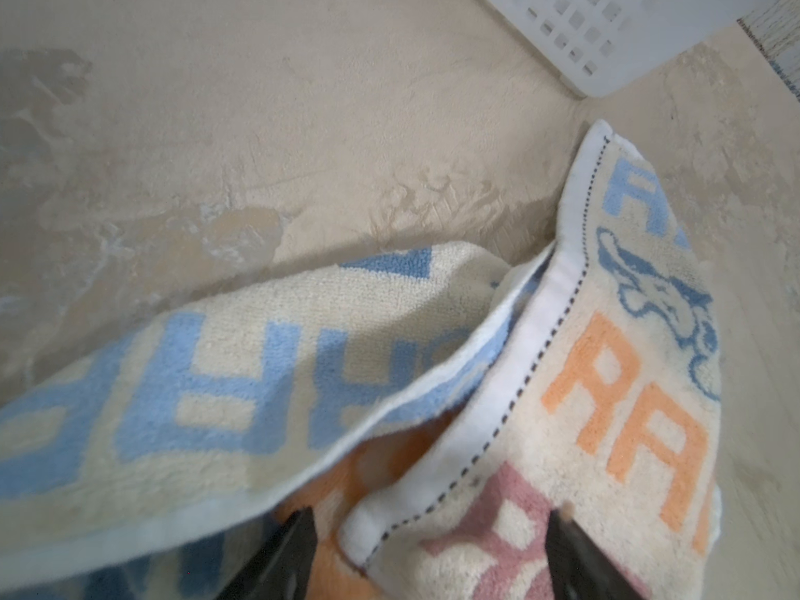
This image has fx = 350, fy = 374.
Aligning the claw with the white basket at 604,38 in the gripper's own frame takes 9 centimeters to the right and 12 centimeters up.
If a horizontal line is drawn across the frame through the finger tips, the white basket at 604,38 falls above it.
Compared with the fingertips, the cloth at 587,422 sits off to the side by 6 centimeters to the right.
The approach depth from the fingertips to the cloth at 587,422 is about 3 centimeters.
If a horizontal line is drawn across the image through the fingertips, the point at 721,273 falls above it.
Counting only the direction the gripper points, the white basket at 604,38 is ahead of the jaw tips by 15 centimeters.
